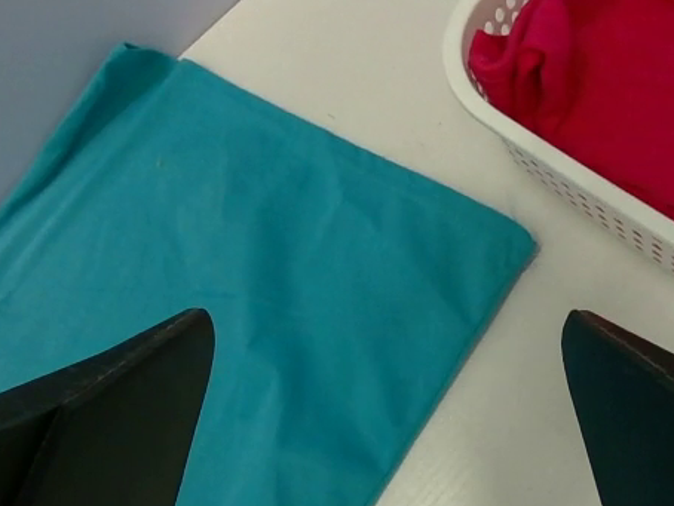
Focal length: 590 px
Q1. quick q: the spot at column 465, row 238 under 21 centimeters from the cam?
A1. No

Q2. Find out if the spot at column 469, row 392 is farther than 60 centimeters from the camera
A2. No

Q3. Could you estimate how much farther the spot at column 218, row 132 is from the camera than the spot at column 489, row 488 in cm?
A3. 17.7

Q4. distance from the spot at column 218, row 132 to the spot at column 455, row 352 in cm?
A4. 26.6

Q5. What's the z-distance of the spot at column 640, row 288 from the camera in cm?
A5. 30.9

